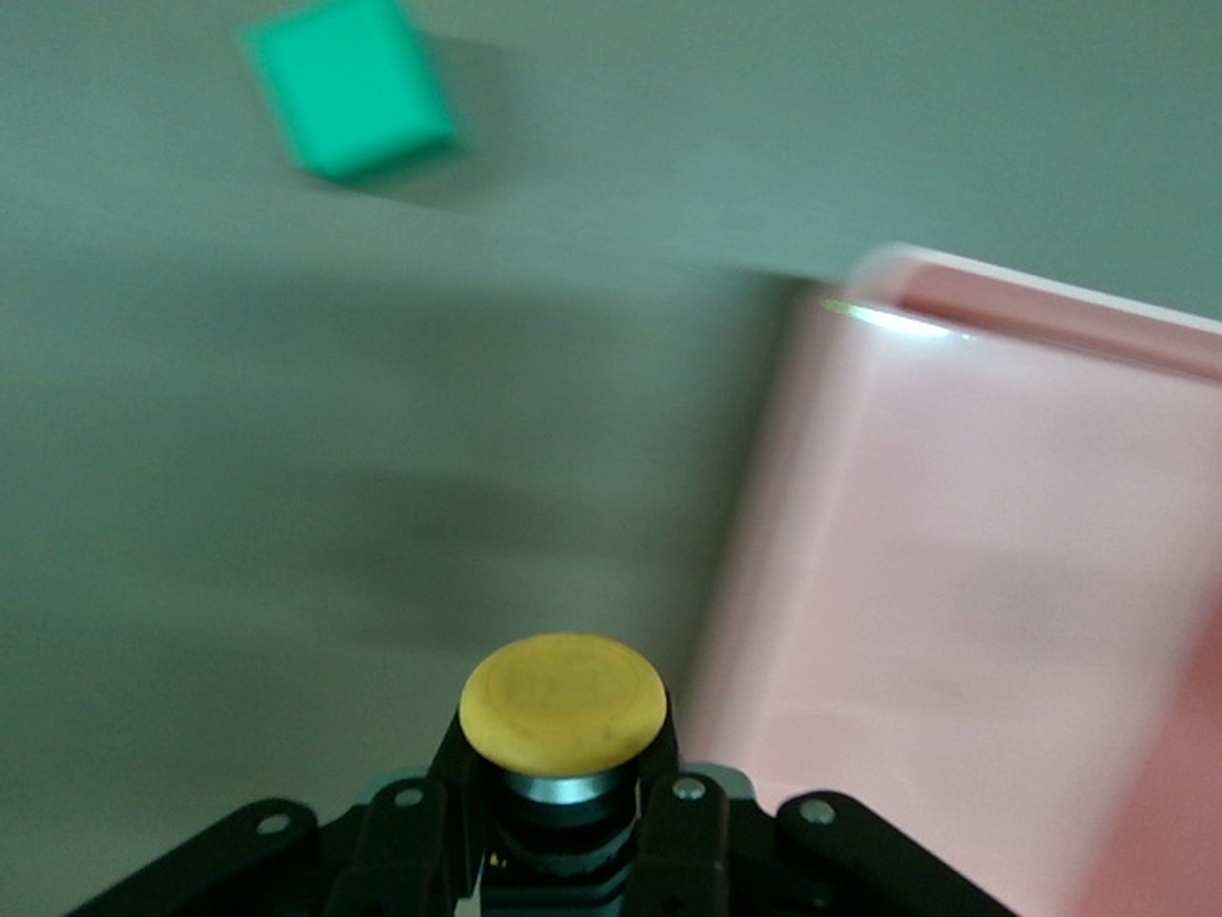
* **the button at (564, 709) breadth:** 3.9 centimetres.
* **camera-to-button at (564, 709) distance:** 13.0 centimetres.
